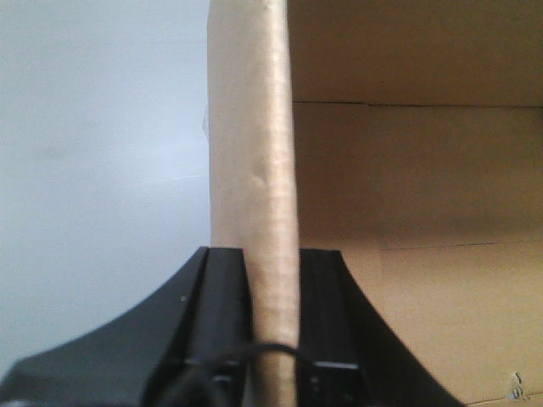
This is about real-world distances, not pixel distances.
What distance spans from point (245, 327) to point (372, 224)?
11.04 inches

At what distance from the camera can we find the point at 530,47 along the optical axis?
29.5 centimetres

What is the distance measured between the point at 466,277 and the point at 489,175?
0.101m

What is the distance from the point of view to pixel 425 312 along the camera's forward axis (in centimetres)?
33.8

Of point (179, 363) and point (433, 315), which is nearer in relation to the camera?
point (179, 363)

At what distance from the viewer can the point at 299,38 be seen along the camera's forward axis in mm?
232

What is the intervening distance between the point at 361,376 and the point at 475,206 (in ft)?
1.172

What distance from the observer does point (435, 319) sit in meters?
0.338

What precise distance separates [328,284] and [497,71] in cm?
31.0

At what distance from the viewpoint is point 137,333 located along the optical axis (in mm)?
70

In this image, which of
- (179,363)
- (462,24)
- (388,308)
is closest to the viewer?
(179,363)

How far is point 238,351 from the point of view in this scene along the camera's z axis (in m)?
0.076

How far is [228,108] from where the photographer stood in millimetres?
142

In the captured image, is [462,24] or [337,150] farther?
[337,150]

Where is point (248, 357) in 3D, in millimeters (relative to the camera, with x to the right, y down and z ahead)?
(-3, 34, 82)

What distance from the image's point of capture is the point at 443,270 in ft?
1.160

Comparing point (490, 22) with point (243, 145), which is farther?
point (490, 22)

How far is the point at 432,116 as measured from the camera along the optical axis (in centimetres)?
38.9

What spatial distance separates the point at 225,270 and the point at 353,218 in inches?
10.24

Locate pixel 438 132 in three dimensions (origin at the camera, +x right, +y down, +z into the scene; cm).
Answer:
(16.1, -4.8, 38.7)

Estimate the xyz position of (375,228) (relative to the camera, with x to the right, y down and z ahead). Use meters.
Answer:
(0.093, 0.036, 0.346)

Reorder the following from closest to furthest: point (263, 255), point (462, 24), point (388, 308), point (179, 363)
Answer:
1. point (179, 363)
2. point (263, 255)
3. point (462, 24)
4. point (388, 308)

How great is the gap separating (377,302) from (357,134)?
0.140 meters
